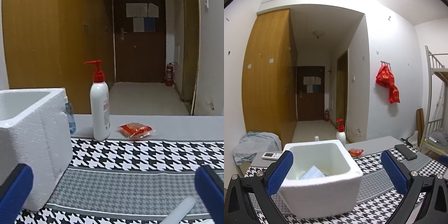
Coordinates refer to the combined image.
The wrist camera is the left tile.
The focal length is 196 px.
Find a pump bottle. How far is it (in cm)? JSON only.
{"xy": [99, 109], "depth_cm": 46.8}
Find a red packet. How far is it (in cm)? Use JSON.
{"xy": [135, 130], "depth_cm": 49.6}
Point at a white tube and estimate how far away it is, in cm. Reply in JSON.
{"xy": [177, 214], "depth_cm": 25.7}
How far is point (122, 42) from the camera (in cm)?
379.5
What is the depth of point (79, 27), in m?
1.836
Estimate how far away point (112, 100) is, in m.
3.086
